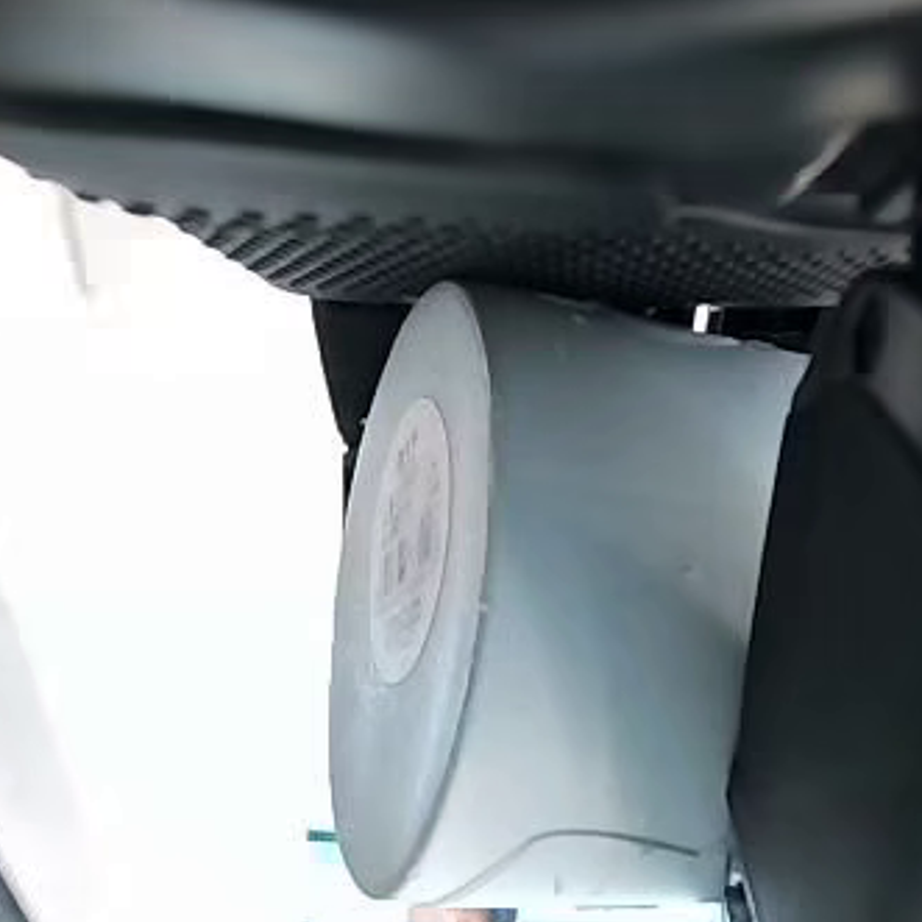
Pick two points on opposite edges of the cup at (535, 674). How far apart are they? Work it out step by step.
Actual span ≈ 5.5 cm
Edges: (502, 877), (596, 310)
Span in pixels = √((596 − 502)² + (877 − 310)²) = 575 px
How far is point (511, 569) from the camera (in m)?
0.07
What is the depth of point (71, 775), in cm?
29.7
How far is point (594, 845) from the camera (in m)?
0.07
